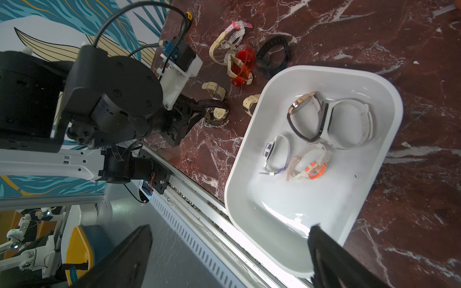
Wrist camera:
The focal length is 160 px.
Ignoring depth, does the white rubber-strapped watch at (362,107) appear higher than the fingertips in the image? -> Yes.
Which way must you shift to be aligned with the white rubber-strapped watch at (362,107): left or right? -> Right for the white rubber-strapped watch at (362,107).
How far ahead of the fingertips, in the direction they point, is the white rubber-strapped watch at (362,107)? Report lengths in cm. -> Around 15.6 centimetres forward.
